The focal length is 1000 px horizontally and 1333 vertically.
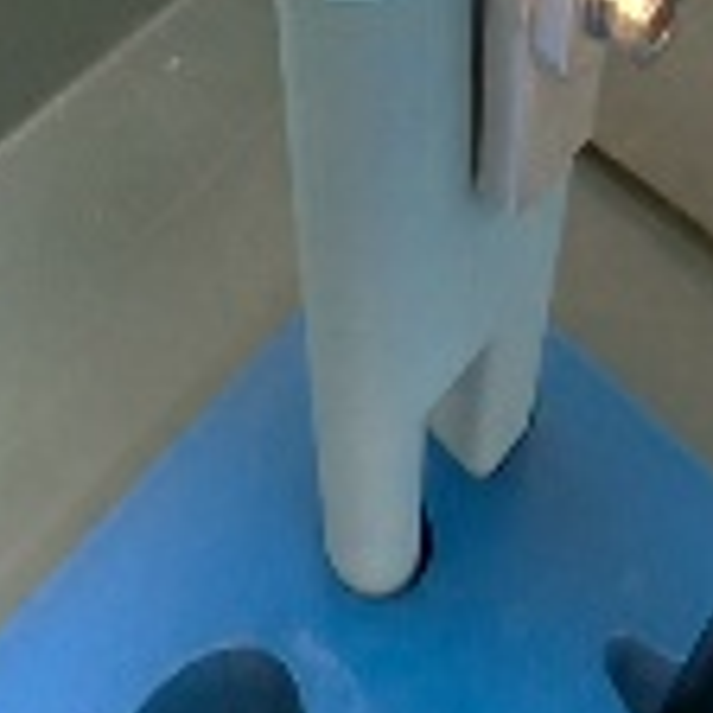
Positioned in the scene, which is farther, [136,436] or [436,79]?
[136,436]

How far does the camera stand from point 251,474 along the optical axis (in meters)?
0.22

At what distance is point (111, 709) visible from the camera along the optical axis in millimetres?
192

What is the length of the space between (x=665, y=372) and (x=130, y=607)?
16.5cm

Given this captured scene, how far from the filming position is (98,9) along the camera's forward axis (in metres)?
0.34

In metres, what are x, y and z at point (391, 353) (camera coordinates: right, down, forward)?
(0.006, 0.000, 0.154)

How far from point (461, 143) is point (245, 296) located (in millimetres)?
171

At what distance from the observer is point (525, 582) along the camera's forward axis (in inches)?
8.09

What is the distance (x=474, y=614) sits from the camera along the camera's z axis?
20.2 cm

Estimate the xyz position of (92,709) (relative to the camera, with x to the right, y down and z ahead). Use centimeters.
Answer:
(-5.0, 5.0, 19.2)

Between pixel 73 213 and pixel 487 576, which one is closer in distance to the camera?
pixel 487 576

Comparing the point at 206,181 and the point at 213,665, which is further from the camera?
the point at 206,181

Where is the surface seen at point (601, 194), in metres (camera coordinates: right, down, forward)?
(0.081, -0.040, 0.321)

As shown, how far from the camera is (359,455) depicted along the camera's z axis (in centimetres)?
17.1

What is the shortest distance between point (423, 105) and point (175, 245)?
193mm

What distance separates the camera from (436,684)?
19.6cm

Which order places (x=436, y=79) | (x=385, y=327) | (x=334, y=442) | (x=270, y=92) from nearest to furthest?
(x=436, y=79), (x=385, y=327), (x=334, y=442), (x=270, y=92)

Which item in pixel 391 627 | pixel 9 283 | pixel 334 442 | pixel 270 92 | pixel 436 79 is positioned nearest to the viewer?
pixel 436 79

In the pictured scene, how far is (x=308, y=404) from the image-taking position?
223 mm

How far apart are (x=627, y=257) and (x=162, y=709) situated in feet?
0.59

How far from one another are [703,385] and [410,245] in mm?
176

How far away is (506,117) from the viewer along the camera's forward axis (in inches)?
5.14

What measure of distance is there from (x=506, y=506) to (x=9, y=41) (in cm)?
20.1
